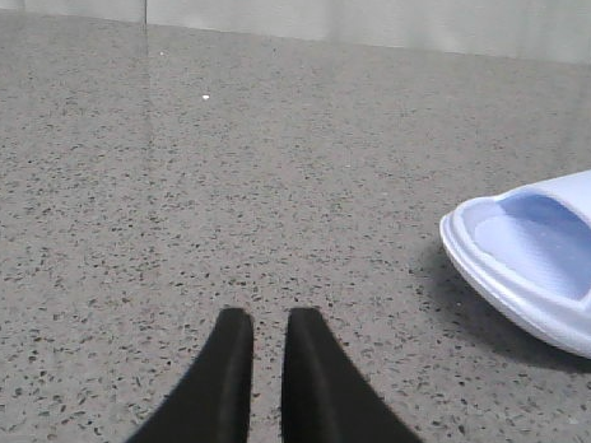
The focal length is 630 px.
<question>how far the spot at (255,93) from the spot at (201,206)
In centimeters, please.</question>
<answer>18 centimetres</answer>
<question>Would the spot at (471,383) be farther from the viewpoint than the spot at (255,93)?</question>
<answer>no</answer>
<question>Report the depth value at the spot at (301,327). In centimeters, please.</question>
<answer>10 centimetres</answer>
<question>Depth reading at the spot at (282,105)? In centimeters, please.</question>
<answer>45 centimetres</answer>
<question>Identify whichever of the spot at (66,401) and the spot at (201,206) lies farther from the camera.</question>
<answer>the spot at (201,206)</answer>
